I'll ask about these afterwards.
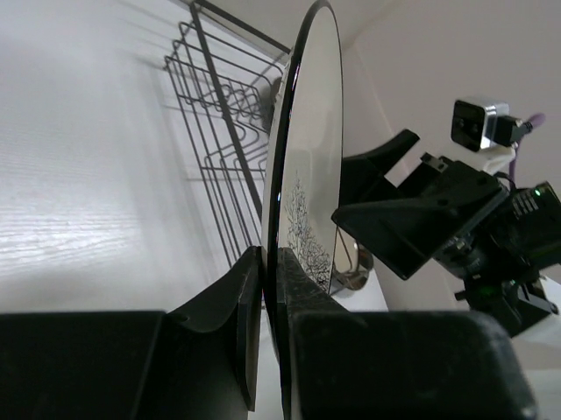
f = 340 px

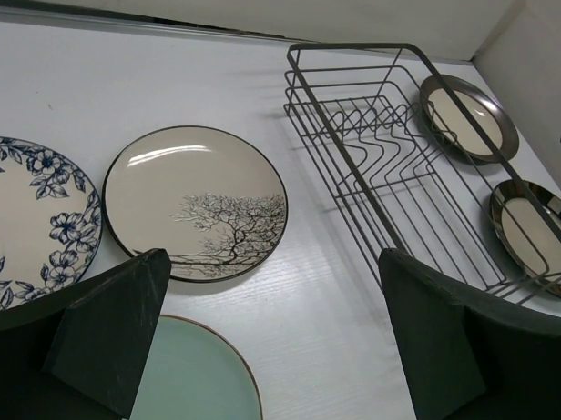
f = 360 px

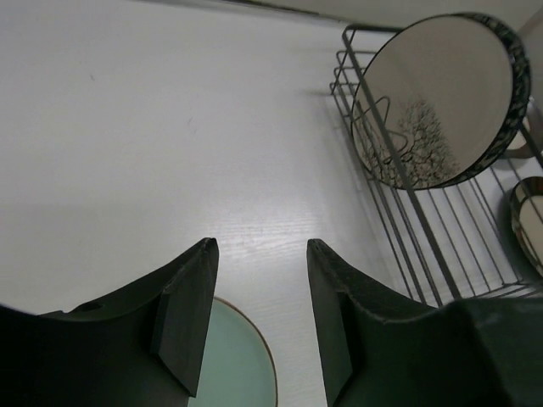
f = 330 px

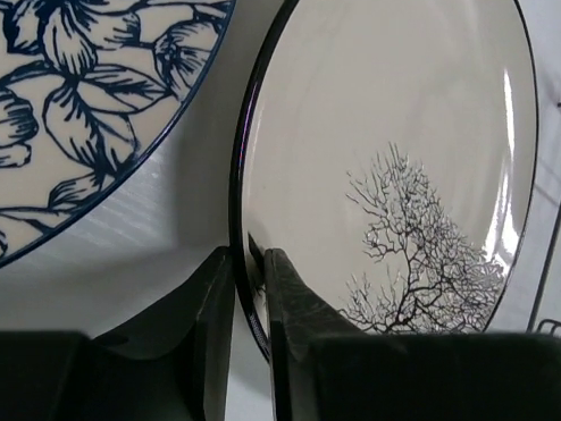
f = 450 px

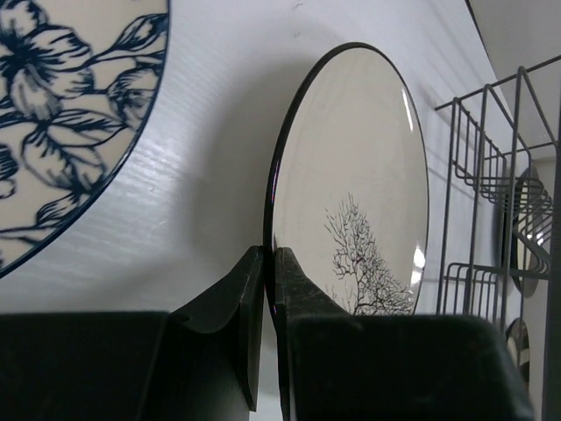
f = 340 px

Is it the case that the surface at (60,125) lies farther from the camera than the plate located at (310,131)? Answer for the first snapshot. yes
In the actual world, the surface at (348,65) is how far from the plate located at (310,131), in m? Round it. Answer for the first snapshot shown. They're about 0.83 m apart.
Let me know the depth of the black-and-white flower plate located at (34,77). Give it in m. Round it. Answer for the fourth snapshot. That's 0.10 m.
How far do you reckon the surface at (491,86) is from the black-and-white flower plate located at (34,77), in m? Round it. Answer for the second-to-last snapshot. About 0.23 m, straight-line.
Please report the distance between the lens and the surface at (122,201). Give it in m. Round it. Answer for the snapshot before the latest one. It's roughly 0.13 m from the lens.
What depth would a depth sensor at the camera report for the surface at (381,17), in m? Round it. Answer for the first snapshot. 0.84 m or so.
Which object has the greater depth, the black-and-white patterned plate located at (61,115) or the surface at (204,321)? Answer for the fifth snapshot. The black-and-white patterned plate located at (61,115) is further away.
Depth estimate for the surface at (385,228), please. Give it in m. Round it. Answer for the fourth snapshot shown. Around 0.21 m.
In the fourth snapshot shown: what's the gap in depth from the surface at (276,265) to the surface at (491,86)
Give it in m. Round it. Close to 0.12 m.
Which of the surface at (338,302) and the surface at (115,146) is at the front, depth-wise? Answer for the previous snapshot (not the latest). The surface at (115,146) is the nearer one.
